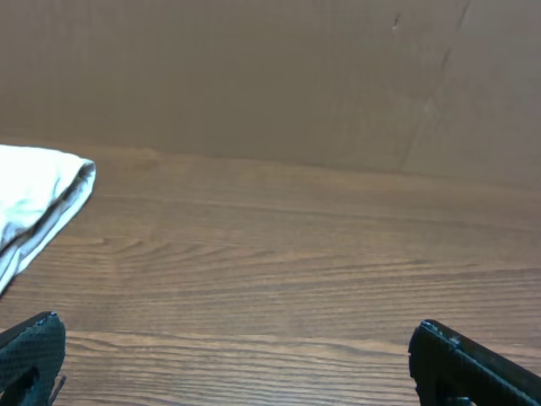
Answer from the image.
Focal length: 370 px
the point at (83, 243) vs the point at (9, 282) nearer ... the point at (9, 282)
the point at (54, 44) vs the point at (531, 81) nearer ... the point at (54, 44)
the point at (193, 36) vs the point at (347, 280) nearer ... the point at (347, 280)
the point at (458, 235) camera distance ... 51.9 centimeters
distance between the point at (531, 81) and the point at (347, 280) ... 49.2 centimeters
